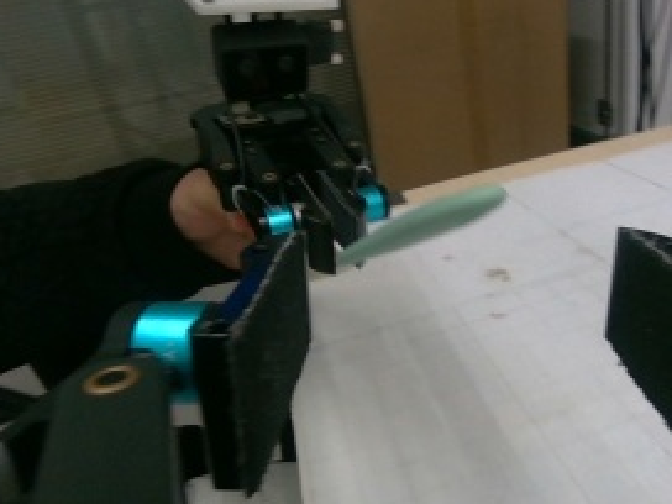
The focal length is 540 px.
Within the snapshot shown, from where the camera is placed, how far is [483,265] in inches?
16.83

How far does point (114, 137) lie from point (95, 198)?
6.769 feet

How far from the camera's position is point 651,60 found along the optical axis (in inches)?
48.86

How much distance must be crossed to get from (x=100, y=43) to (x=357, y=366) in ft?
7.101

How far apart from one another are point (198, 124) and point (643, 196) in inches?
16.15

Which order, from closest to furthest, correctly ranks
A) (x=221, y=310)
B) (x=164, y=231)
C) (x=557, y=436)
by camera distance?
(x=221, y=310), (x=557, y=436), (x=164, y=231)

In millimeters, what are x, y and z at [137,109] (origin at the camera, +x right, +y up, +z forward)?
(-779, 565, 2240)

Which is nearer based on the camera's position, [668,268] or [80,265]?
[668,268]

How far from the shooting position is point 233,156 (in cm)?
24.6

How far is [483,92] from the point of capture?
6.162 ft

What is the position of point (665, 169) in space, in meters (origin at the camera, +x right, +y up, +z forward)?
(0.342, 0.086, 0.517)

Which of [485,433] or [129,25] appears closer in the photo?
[485,433]

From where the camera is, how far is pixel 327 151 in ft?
0.822

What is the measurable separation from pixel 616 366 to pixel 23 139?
2.371 meters

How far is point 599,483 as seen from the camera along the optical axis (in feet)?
0.761

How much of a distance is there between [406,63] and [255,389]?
1839mm

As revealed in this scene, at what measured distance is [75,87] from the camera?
2.163 m

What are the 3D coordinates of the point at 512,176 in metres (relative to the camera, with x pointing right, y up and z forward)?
(0.211, 0.090, 0.618)

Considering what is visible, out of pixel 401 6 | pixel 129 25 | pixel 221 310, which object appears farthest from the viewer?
pixel 129 25

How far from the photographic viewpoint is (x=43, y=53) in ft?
6.881

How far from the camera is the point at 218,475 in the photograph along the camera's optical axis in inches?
2.89

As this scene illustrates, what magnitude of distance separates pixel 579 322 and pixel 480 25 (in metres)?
1.714

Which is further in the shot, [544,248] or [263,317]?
[544,248]
